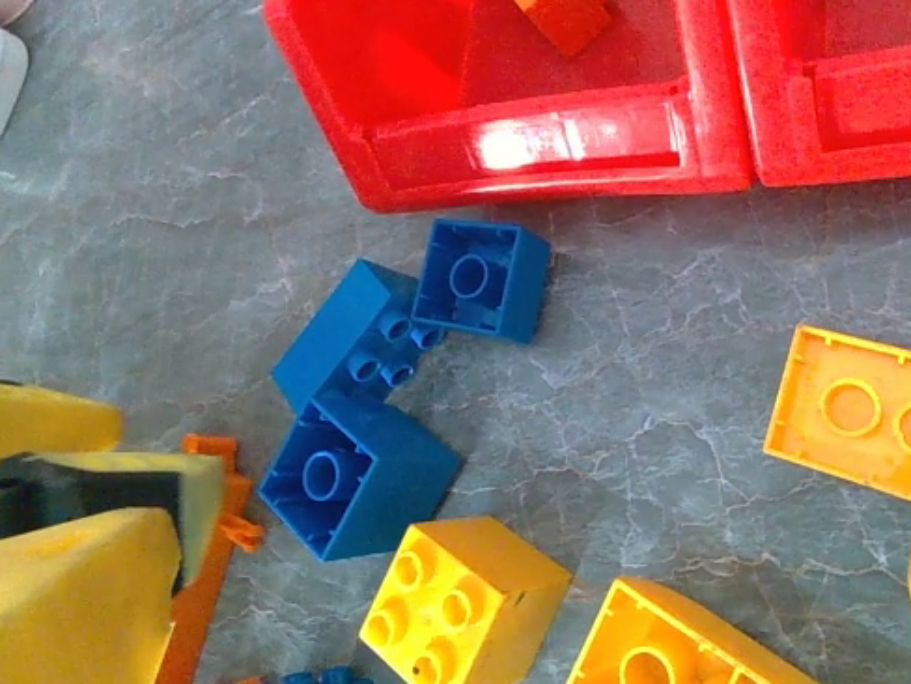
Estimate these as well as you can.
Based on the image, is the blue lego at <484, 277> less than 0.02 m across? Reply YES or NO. NO
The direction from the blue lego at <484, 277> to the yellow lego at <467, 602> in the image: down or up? down
